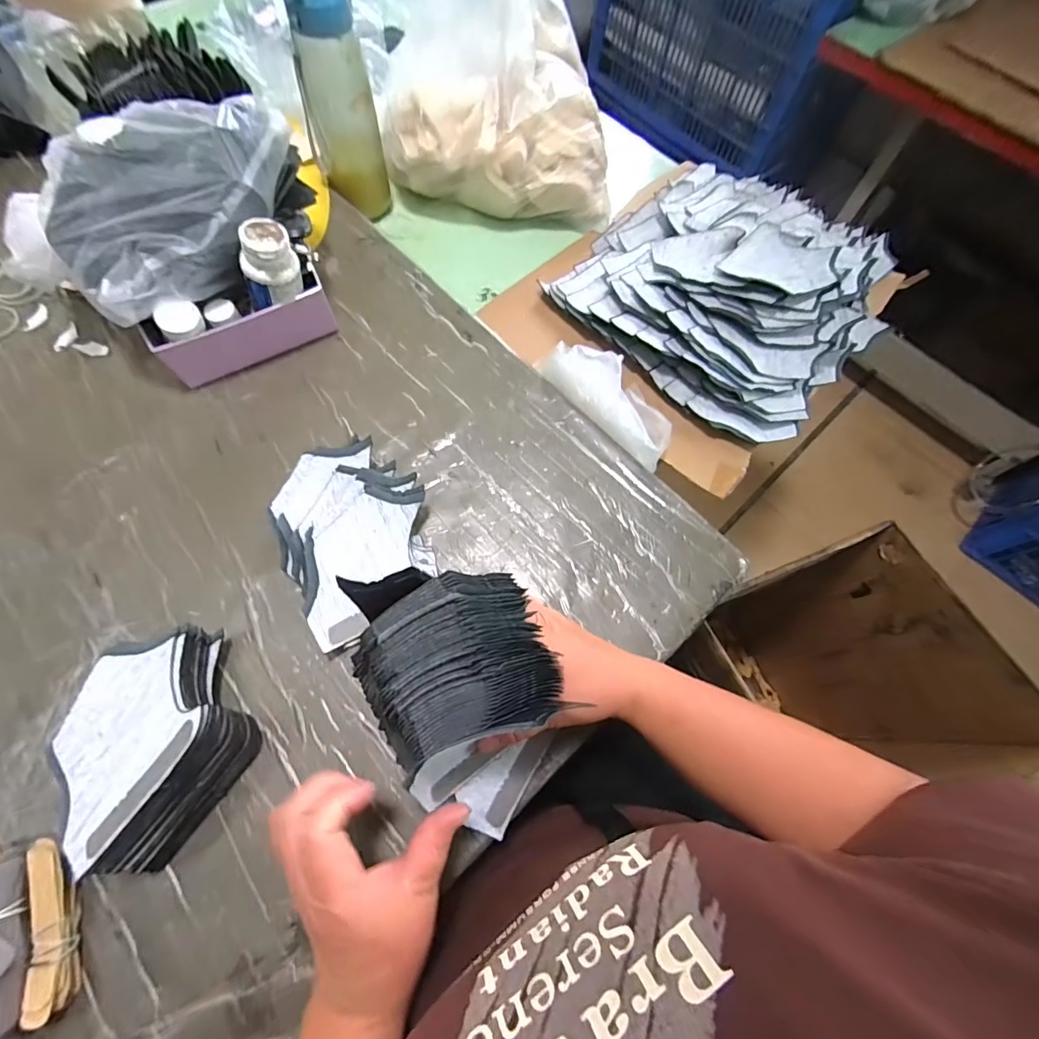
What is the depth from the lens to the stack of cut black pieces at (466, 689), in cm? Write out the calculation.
Edges: (338, 578), (446, 800)
Actual span parallel to the image plane ≈ 16.7 cm
Span in the image = √((446 - 338)² + (800 - 578)²) = 247 px
Focal length ≈ 480 px
Distance from the camera = focal length × actual span / span in the image = 480 × 16.7 / 247 = 32.5 cm
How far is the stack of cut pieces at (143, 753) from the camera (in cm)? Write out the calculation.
Edges: (159, 640), (159, 871)
Actual span parallel to the image plane ≈ 16.7 cm
Span in the image = 871 - 640 = 231 px
Distance from the camera = focal length × actual span / span in the image = 480 × 16.7 / 231 = 34.7 cm
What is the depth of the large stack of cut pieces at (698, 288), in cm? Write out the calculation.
Edges: (631, 213), (835, 381)
Actual span parallel to the image plane ≈ 32.7 cm
Span in the image = √((835 - 631)² + (381 - 213)²) = 264 px
Distance from the camera = focal length × actual span / span in the image = 480 × 32.7 / 264 = 59.5 cm
